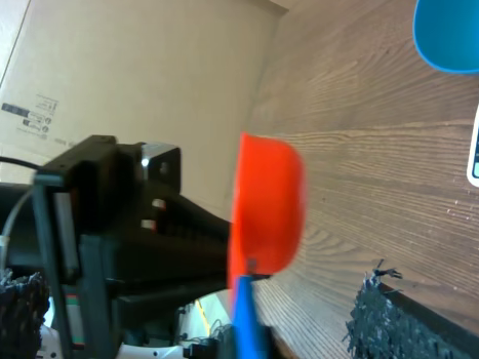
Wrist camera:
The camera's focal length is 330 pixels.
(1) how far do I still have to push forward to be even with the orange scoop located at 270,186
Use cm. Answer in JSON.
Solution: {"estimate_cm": 4.3}
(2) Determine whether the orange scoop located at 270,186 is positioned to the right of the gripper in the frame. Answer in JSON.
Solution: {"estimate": true}
